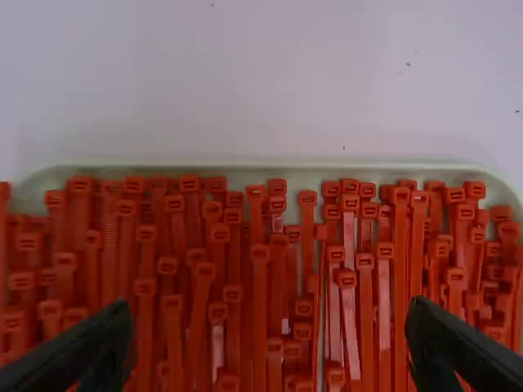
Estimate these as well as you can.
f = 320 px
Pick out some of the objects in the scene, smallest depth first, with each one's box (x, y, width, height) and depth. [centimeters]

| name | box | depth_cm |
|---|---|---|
| red cable tie | [45, 190, 23, 62] | 14.9 |
| red cable tie | [117, 199, 21, 101] | 15.0 |
| red cable tie | [208, 302, 20, 81] | 15.2 |
| red cable tie | [86, 230, 16, 84] | 15.2 |
| red cable tie | [251, 243, 19, 149] | 15.4 |
| red cable tie | [267, 337, 17, 55] | 15.4 |
| red cable tie | [101, 180, 22, 127] | 15.5 |
| red cable tie | [180, 174, 24, 74] | 15.7 |
| red cable tie | [245, 185, 21, 59] | 15.7 |
| red cable tie | [375, 242, 21, 150] | 15.8 |
| red cable tie | [269, 234, 20, 103] | 15.9 |
| red cable tie | [326, 245, 19, 119] | 16.1 |
| red cable tie | [409, 190, 21, 108] | 16.2 |
| red cable tie | [268, 178, 19, 56] | 16.3 |
| red cable tie | [355, 253, 19, 137] | 16.3 |
| red cable tie | [203, 176, 24, 27] | 16.3 |
| red cable tie | [391, 187, 19, 204] | 16.4 |
| red cable tie | [298, 190, 19, 93] | 16.5 |
| red cable tie | [358, 183, 20, 69] | 16.5 |
| red cable tie | [424, 181, 21, 54] | 17.1 |

